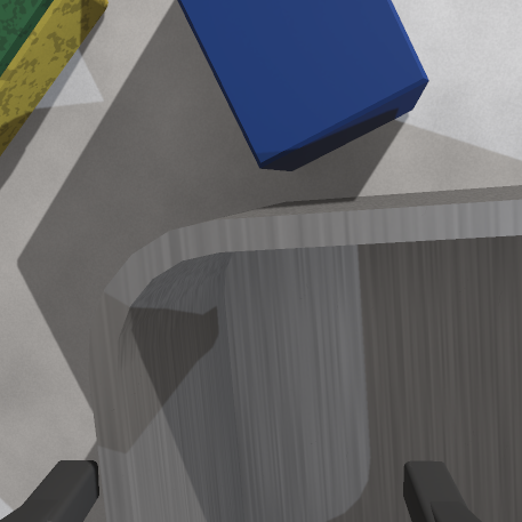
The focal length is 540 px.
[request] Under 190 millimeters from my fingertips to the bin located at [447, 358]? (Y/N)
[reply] Y
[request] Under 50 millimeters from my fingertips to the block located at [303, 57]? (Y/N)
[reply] N
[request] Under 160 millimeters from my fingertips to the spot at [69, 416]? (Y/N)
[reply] Y
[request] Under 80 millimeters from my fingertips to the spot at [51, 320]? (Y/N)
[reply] N
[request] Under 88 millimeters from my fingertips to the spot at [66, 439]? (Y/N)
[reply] N
